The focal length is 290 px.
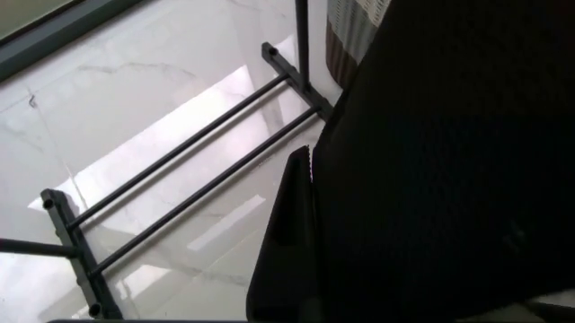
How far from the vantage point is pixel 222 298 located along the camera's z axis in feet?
2.063

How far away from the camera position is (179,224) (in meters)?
0.686
